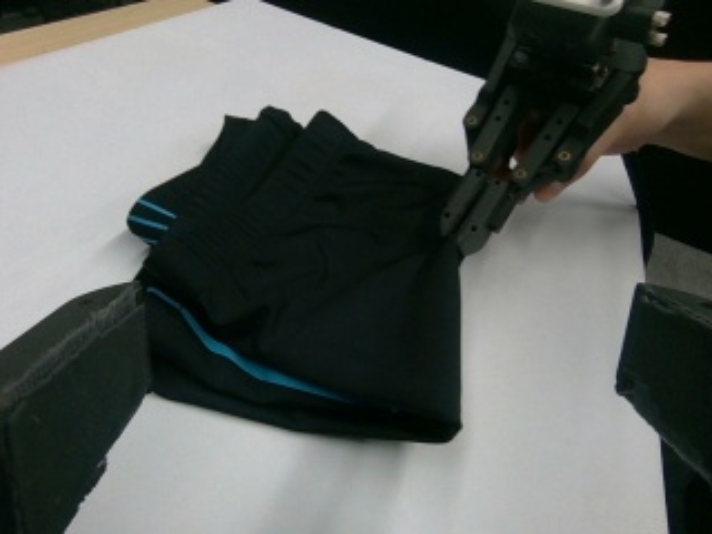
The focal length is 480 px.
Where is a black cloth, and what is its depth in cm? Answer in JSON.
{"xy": [299, 274], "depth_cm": 25.4}
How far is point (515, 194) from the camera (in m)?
0.250
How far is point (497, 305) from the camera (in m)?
0.288
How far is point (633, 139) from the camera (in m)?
0.299
